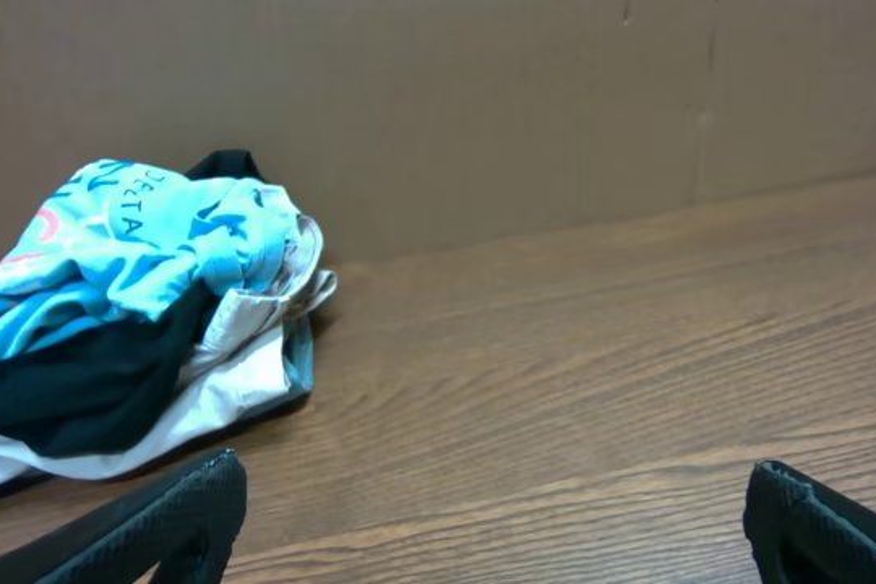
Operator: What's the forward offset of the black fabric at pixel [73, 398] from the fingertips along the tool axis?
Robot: 17.5 cm
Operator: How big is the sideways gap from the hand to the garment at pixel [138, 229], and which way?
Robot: Left 27.4 cm
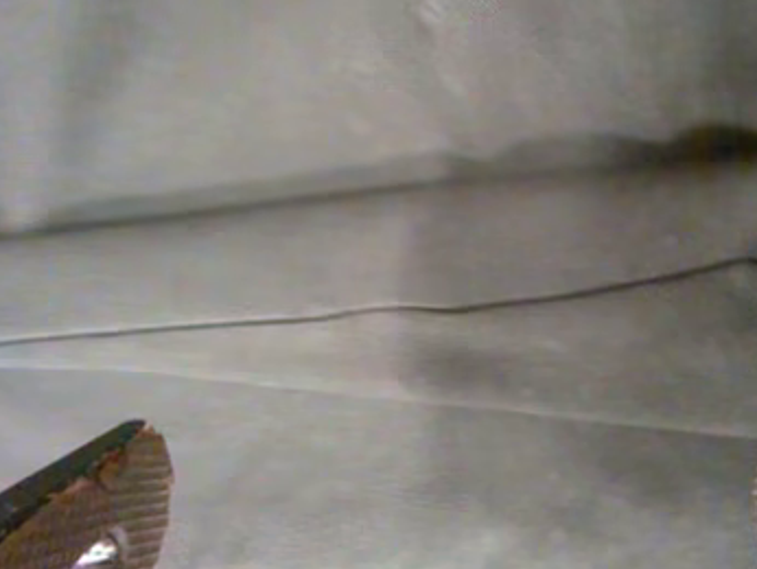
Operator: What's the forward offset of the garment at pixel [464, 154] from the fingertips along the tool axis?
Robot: 9.4 cm
